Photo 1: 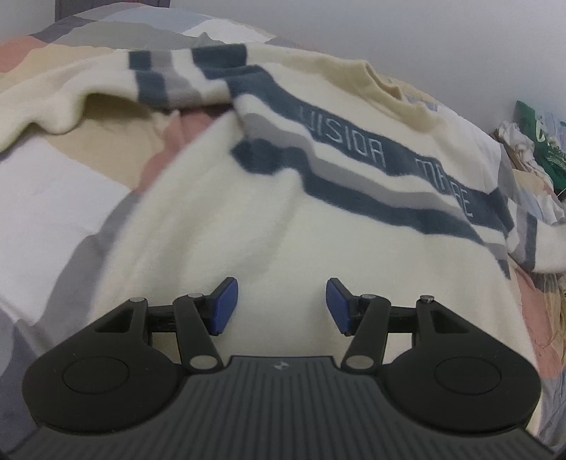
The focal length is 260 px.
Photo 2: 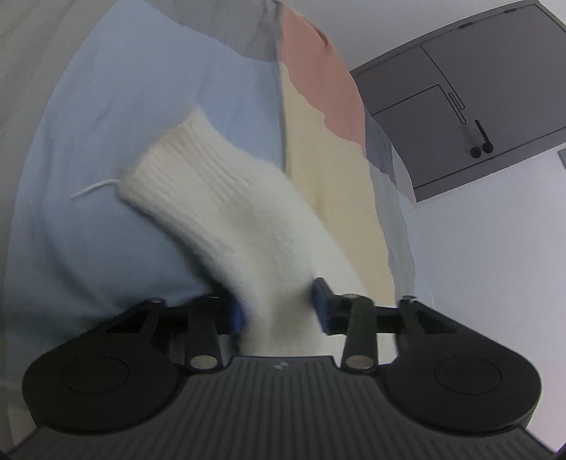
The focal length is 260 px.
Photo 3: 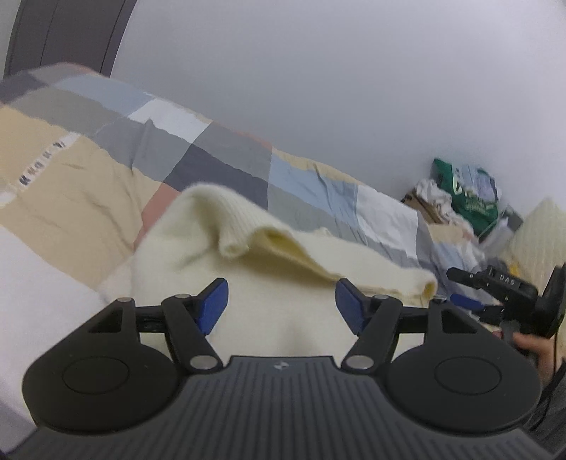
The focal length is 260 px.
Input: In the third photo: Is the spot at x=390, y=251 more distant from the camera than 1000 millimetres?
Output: no
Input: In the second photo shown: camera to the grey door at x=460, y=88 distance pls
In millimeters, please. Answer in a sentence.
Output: The camera is separated from the grey door at x=460, y=88 by 956 millimetres.
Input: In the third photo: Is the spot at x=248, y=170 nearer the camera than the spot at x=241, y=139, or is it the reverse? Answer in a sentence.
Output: Measured from the camera, the closer of the spot at x=248, y=170 and the spot at x=241, y=139 is the spot at x=248, y=170.
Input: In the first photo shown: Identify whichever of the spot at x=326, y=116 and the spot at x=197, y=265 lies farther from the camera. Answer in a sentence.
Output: Between the spot at x=326, y=116 and the spot at x=197, y=265, the object deeper in the scene is the spot at x=326, y=116.
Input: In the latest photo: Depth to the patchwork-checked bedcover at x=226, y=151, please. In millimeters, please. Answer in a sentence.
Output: The patchwork-checked bedcover at x=226, y=151 is at a depth of 591 millimetres.
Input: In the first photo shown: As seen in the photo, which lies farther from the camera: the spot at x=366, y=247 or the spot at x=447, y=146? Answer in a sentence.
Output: Between the spot at x=366, y=247 and the spot at x=447, y=146, the one lying at greater depth is the spot at x=447, y=146.
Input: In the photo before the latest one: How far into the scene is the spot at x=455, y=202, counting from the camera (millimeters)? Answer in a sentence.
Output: The range from the camera to the spot at x=455, y=202 is 983 millimetres.
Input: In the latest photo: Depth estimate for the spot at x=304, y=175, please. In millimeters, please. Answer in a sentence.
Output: The spot at x=304, y=175 sits 680 millimetres from the camera.
